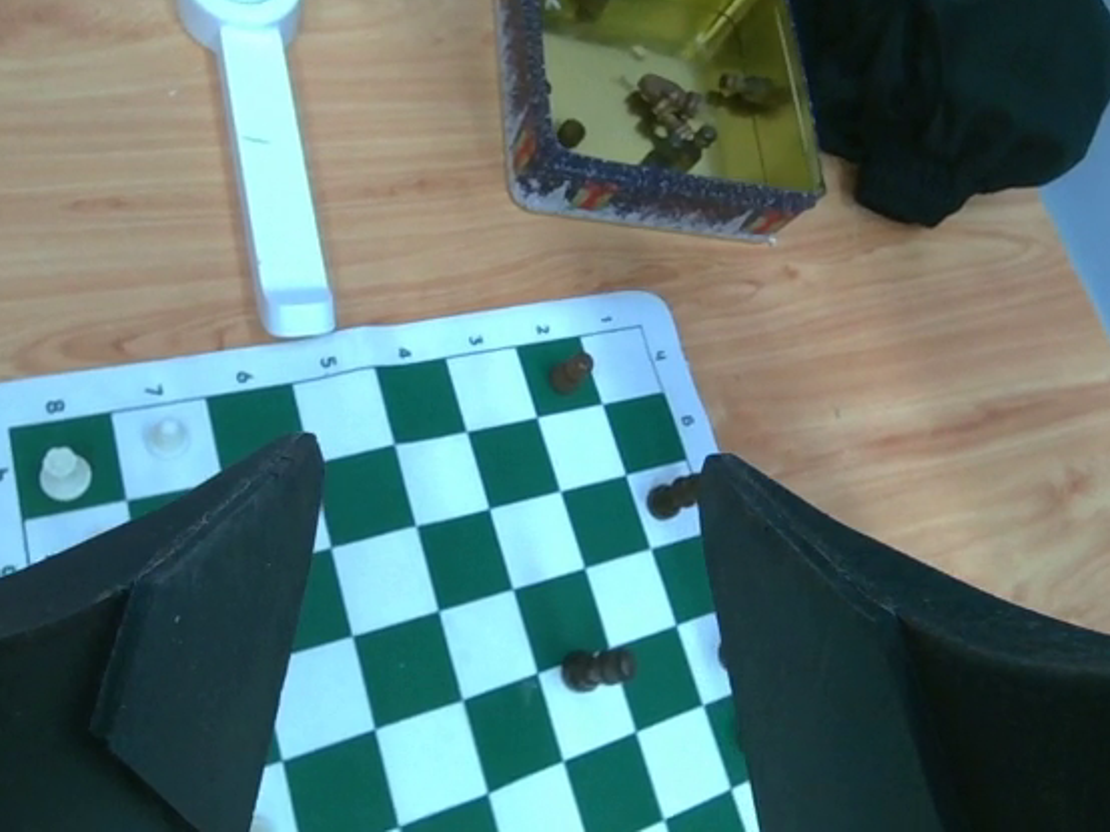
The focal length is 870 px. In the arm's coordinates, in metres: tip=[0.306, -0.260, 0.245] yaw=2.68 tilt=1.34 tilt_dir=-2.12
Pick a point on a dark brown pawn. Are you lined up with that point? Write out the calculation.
Dark brown pawn: pixel (570, 371)
Spot straight below the gripper: (306, 641)
Gap right in the image ≈ 0.106 m
Gap up in the image ≈ 0.129 m
Image right, in the arm's axes = (cos(yaw), sin(yaw)) = (cos(2.68), sin(2.68)) = (-0.895, 0.445)
Image up, in the arm's axes = (-sin(yaw), cos(yaw)) = (-0.445, -0.895)
Move = gap right * image right + gap up * image up = 0.106 * (-0.895, 0.445) + 0.129 * (-0.445, -0.895) = (-0.152, -0.068) m
New position = tip + move = (0.306, -0.260) + (-0.152, -0.068) = (0.154, -0.328) m
Distance to move = sqrt((-0.152)^2 + (-0.068)^2) = 0.167 m
Lined up (within 0.02 m)? 0.167 >= 0.02, so no
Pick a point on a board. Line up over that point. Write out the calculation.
Board: pixel (499, 562)
Spot straight below the gripper: (306, 641)
Gap right in the image ≈ 0.081 m
Gap up in the image ≈ 0.040 m
Image right, in the arm's axes = (cos(yaw), sin(yaw)) = (cos(2.68), sin(2.68)) = (-0.895, 0.445)
Image up, in the arm's axes = (-sin(yaw), cos(yaw)) = (-0.445, -0.895)
Move = gap right * image right + gap up * image up = 0.081 * (-0.895, 0.445) + 0.040 * (-0.445, -0.895) = (-0.090, 0.000) m
New position = tip + move = (0.306, -0.260) + (-0.090, 0.000) = (0.216, -0.260) m
Distance to move = sqrt((-0.090)^2 + 0.000^2) = 0.090 m
Lined up already (within 0.02 m)? 0.090 >= 0.02, so no
